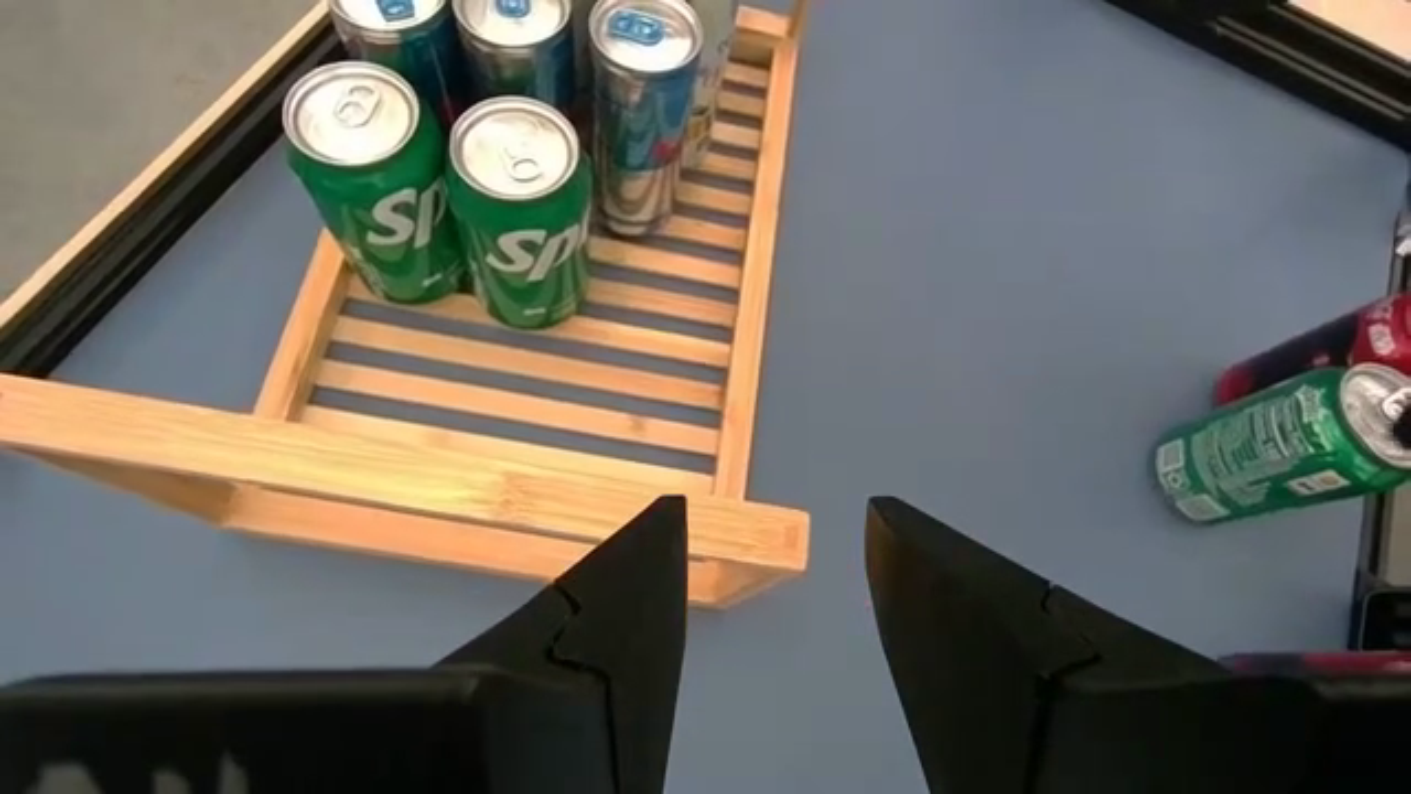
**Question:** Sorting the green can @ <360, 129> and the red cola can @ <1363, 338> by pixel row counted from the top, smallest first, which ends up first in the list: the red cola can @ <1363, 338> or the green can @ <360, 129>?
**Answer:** the green can

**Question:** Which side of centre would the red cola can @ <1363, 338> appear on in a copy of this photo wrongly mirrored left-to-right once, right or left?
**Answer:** left

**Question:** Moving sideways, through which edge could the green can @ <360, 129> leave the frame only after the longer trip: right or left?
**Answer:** right

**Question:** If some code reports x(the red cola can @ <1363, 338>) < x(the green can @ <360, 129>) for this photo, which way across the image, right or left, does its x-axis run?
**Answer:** left

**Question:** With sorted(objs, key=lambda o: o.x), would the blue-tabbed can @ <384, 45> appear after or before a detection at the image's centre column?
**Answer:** before

